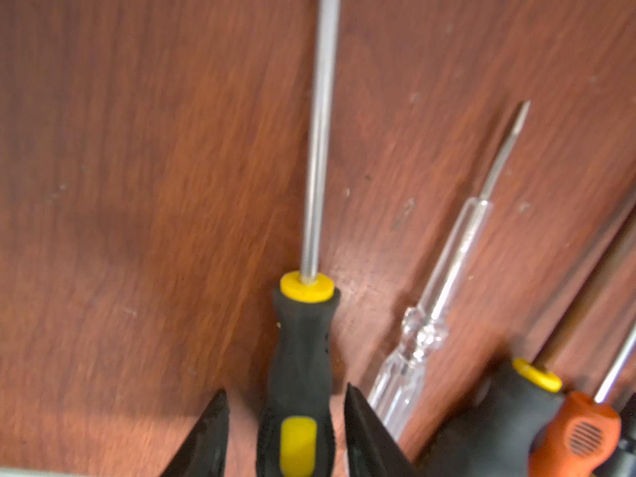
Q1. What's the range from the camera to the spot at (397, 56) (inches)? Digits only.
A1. 2.6

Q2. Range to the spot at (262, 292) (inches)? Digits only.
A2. 3.1

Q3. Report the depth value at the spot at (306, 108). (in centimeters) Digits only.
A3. 6.6

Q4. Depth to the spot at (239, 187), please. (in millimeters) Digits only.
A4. 68

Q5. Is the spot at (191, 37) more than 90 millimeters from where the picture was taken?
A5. No.

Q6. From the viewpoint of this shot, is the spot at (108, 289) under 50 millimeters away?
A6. No.

